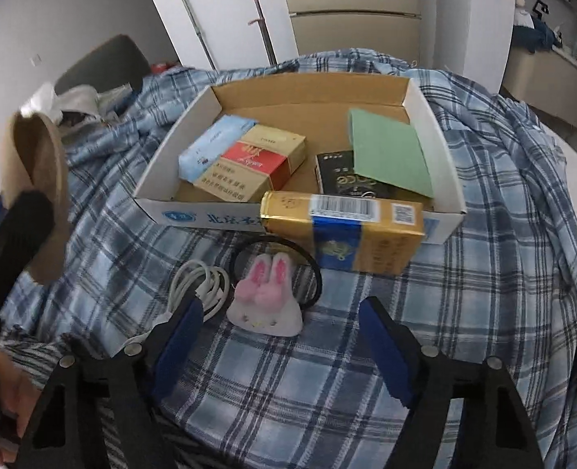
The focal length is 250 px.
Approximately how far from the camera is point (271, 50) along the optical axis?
1013mm

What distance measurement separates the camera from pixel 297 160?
8.18 inches

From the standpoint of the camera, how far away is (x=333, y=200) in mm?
125

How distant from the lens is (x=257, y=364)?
0.462 ft

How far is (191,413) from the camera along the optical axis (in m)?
0.12

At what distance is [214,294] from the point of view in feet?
0.54

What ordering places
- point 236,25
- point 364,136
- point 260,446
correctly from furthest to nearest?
point 236,25 > point 364,136 > point 260,446

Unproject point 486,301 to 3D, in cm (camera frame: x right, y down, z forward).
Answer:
(14.0, 4.7, 13.1)

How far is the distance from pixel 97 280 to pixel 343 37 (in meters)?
1.09

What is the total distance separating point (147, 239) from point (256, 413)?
0.17 metres

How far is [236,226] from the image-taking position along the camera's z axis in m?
0.18

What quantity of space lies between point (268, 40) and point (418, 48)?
0.70m

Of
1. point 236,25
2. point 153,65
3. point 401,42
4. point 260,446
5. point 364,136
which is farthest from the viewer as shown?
point 153,65

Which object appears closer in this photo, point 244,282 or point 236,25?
point 244,282

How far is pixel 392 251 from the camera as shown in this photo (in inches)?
5.09

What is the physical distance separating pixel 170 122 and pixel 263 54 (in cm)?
141.4

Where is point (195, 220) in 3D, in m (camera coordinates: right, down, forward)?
(-0.071, -0.011, 0.184)

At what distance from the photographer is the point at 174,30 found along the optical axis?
1132 millimetres

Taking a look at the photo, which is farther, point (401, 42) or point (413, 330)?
point (401, 42)

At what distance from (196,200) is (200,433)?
186 mm

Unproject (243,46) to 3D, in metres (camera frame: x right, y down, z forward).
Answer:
(-0.276, -1.197, 1.254)

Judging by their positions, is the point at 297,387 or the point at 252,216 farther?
the point at 252,216

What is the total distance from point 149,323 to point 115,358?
11.6 cm
